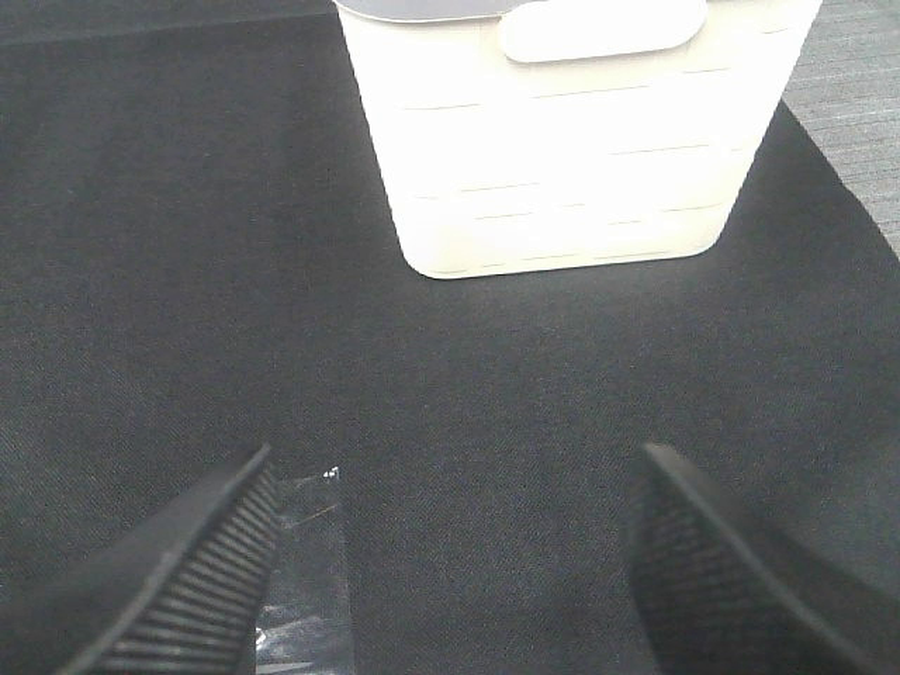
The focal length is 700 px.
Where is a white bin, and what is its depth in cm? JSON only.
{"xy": [551, 134], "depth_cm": 36.5}
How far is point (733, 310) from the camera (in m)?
0.438
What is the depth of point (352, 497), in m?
0.374
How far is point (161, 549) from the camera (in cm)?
8.8
